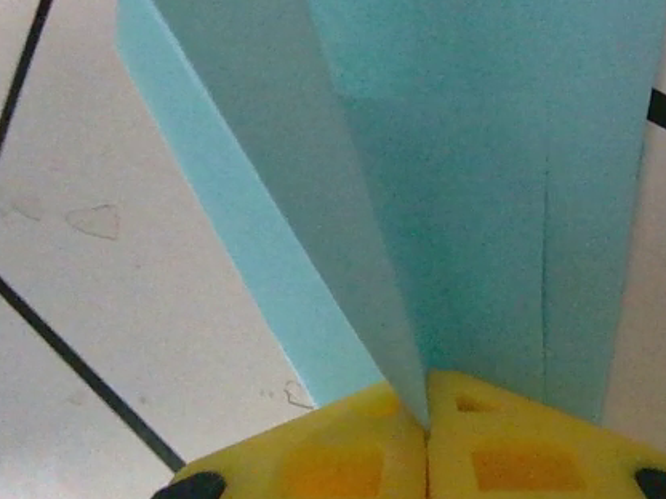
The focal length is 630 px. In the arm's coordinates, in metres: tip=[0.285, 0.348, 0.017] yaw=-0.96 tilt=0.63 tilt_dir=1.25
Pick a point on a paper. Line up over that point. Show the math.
Paper: pixel (442, 23)
Where the gripper would land: (439, 394)
Offset right in the image: about 0.004 m
Offset up in the image: about 0.056 m
Image right, in the arm's axes = (cos(yaw), sin(yaw)) = (cos(-0.96), sin(-0.96)) = (0.574, -0.819)
Image up, in the arm's axes = (-sin(yaw), cos(yaw)) = (0.819, 0.574)
Move = offset right * image right + offset up * image up = 0.004 * (0.574, -0.819) + 0.056 * (0.819, 0.574) = (0.048, 0.029) m
Target = tip + move = (0.285, 0.348) + (0.048, 0.029) = (0.333, 0.377) m
Length of the move = sqrt(0.048^2 + 0.029^2) = 0.056 m
Already lined up (within 0.02 m)? 0.056 >= 0.02, so no
